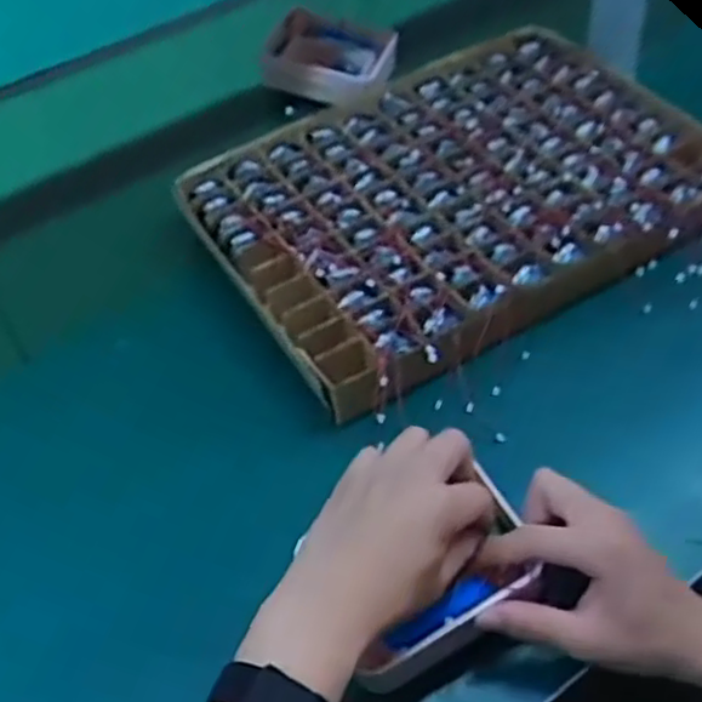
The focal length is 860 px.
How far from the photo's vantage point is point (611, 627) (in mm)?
477

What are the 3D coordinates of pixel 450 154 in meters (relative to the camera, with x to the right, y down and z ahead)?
(0.091, -0.179, 0.782)

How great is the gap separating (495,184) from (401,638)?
41.7cm

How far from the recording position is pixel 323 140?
80.0cm

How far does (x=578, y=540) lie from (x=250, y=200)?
0.413 metres

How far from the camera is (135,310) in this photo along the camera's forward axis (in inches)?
26.21

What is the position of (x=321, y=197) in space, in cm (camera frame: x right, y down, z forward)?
(-2.5, -13.4, 74.7)

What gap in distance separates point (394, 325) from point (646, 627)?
272 millimetres

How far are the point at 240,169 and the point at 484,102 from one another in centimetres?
24.4

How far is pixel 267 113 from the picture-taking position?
963 mm

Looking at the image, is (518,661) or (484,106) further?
(484,106)

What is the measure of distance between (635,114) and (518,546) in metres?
0.491

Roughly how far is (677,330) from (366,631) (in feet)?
1.312

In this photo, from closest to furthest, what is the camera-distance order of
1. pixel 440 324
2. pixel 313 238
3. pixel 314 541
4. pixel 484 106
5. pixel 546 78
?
1. pixel 314 541
2. pixel 440 324
3. pixel 313 238
4. pixel 484 106
5. pixel 546 78

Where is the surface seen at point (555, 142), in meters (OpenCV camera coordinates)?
(0.189, -0.192, 0.790)

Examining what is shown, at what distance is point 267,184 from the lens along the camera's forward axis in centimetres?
75.9

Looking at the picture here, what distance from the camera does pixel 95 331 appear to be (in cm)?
68.9

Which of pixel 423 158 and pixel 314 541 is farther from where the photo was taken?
pixel 423 158

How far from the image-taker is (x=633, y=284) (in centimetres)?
69.0

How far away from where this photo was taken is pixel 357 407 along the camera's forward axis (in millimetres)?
623

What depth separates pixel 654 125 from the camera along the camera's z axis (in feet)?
2.622

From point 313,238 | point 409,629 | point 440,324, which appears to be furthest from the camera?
point 313,238

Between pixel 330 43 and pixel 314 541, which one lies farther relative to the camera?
pixel 330 43
